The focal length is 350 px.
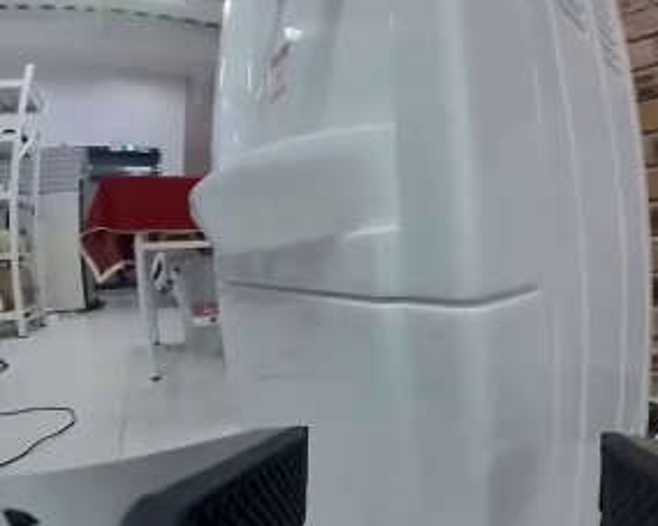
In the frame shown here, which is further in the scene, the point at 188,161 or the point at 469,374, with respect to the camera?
the point at 188,161

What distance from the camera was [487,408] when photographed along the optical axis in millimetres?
93

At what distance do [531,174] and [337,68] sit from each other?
0.131m

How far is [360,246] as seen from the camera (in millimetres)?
121

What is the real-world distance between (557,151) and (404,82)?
7.1cm

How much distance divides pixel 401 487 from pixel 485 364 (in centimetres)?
6.5

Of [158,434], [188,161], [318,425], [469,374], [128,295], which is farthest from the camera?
[188,161]

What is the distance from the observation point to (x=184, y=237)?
1480 millimetres

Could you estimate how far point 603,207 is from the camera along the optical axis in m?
0.145

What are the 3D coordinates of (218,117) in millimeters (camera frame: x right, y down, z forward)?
(-107, -133, 326)

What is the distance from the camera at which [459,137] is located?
90 millimetres

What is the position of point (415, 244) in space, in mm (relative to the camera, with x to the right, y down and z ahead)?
(25, -6, 102)

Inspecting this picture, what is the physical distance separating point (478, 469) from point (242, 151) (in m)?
0.297

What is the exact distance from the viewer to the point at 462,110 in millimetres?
90

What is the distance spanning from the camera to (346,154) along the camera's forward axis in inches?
4.68

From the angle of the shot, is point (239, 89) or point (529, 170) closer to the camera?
point (529, 170)

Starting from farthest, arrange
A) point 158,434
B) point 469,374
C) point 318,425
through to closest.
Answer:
1. point 158,434
2. point 318,425
3. point 469,374

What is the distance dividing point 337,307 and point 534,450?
0.094 meters

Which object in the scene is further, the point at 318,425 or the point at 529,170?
the point at 318,425

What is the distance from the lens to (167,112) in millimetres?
4724

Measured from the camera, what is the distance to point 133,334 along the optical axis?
89.64 inches

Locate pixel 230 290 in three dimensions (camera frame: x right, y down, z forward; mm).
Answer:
(-78, 22, 288)

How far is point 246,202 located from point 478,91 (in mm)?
111
